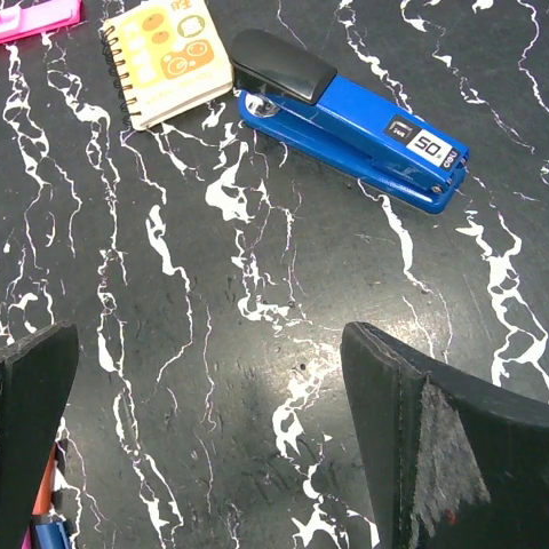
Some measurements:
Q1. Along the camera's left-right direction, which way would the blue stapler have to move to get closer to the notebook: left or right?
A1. Left.

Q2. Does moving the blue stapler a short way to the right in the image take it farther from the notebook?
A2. Yes.

